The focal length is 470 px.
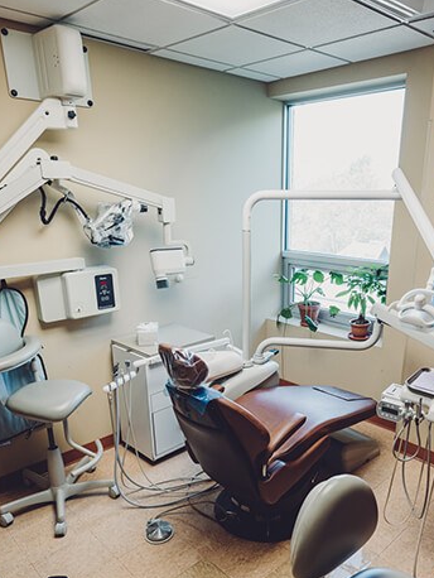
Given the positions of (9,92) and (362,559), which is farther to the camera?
(9,92)

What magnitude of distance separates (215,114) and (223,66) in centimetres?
30

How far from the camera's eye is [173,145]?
10.6 feet

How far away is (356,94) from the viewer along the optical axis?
11.3 feet

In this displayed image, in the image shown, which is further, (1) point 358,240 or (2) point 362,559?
(1) point 358,240

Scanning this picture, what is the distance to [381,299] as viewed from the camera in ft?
10.7

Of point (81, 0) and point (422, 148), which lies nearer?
point (81, 0)

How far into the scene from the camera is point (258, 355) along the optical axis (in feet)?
9.22

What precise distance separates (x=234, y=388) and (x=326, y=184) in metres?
1.90

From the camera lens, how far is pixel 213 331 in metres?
3.67

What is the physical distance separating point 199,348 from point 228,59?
1.79m

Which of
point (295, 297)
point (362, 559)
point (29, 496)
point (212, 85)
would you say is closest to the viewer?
point (362, 559)

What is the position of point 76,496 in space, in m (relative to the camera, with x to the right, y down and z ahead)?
(-0.77, 1.16, 2.59)

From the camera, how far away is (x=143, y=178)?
10.3ft

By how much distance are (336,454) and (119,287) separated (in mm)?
1710

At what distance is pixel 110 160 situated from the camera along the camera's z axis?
2981 mm

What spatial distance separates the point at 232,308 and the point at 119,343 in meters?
1.06

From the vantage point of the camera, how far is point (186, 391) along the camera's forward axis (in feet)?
6.45

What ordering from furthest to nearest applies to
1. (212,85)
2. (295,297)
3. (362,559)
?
(295,297)
(212,85)
(362,559)

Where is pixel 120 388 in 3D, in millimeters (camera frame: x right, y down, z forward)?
(-590, 631, 2966)

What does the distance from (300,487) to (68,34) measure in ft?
7.98

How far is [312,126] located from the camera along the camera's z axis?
12.4 ft

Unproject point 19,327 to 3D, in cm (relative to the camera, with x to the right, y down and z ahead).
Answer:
(-106, 23, 267)
